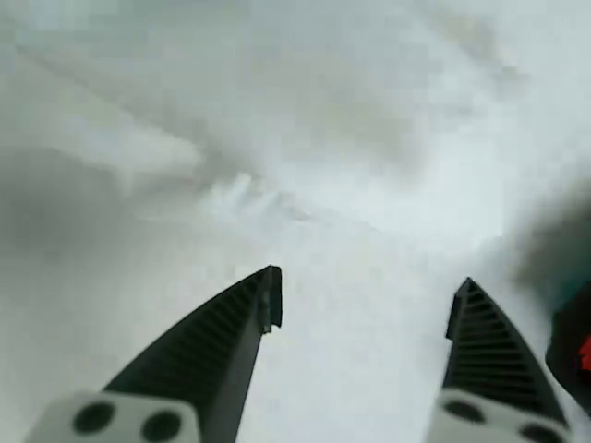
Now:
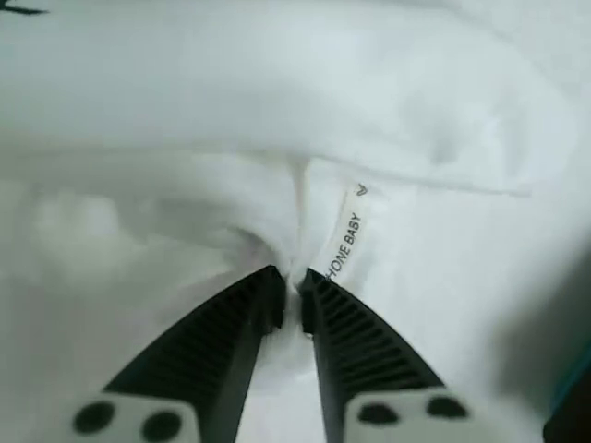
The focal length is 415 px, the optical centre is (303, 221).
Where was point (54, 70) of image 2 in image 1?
out of view
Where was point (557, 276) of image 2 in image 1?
out of view
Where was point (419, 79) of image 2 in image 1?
out of view
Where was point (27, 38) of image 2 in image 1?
out of view
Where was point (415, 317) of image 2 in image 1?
[465, 187]
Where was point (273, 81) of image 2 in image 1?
out of view
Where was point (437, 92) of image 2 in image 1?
out of view
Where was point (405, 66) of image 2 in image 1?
out of view
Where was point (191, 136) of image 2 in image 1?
out of view
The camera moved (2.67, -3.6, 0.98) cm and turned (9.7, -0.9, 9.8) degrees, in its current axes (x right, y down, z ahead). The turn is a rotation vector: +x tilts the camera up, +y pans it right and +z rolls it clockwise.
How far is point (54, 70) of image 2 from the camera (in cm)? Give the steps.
Match in image 1: out of view, so can't triangulate
Depth ≈ 14.2 cm
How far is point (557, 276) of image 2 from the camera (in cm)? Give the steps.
Match in image 1: out of view, so can't triangulate
Depth ≈ 17.0 cm
